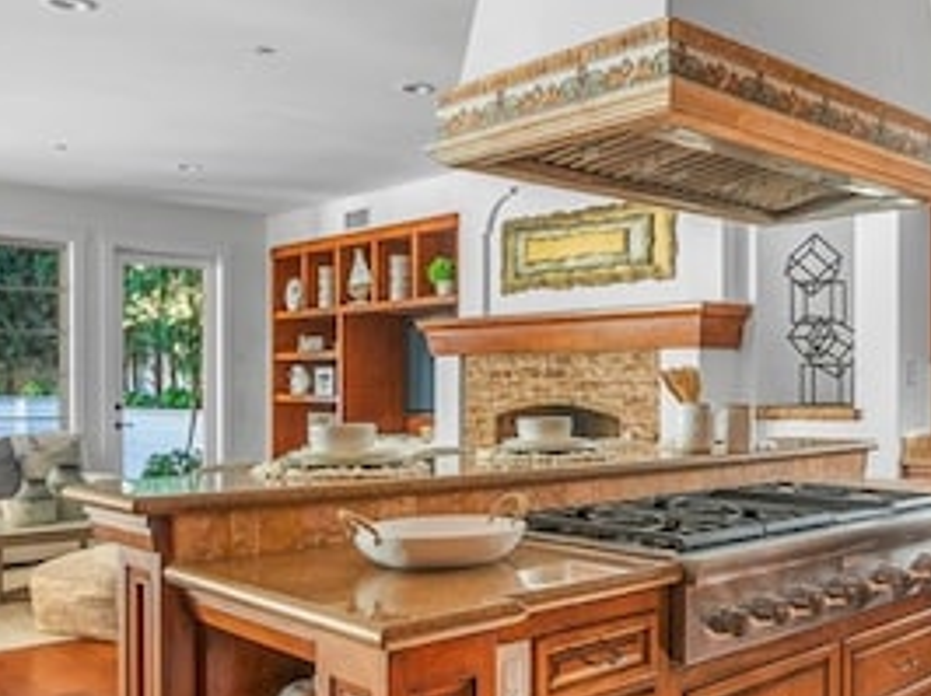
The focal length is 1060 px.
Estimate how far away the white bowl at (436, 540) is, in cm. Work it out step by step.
Edges: (350, 542), (522, 542)
Real size ≈ 30.3 cm
Size in pixels = 522 − 350 = 172 px
Depth = focal length × real size / size in pixels = 1060 × 30.3 / 172 = 186.7 cm
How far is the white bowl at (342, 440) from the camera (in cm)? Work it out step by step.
Edges: (307, 436), (376, 440)
Real size ≈ 15.9 cm
Size in pixels = √((376 − 307)² + (440 − 436)²) = 69 px
Depth = focal length × real size / size in pixels = 1060 × 15.9 / 69 = 244.3 cm
